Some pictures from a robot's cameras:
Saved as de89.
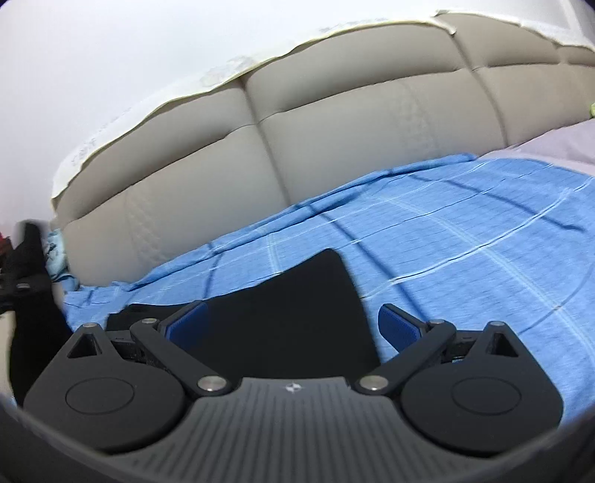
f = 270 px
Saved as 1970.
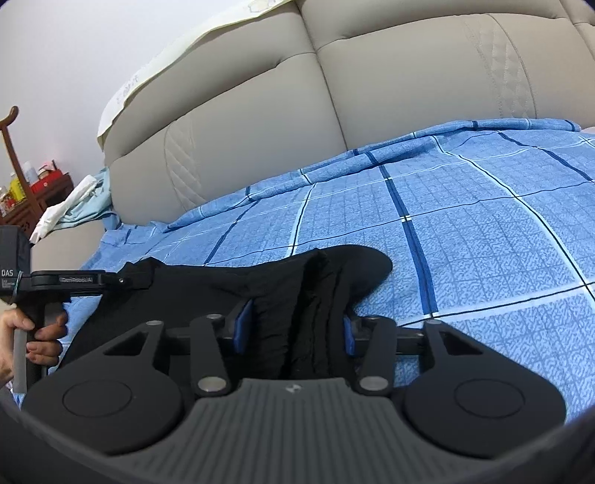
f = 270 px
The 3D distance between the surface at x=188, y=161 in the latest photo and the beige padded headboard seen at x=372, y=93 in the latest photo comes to 15 inches.
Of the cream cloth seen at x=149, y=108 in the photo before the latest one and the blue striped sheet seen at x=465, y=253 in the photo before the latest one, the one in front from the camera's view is the blue striped sheet.
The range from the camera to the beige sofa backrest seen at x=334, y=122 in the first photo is 23 inches.
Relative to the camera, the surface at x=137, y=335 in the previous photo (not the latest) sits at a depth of 3 inches.
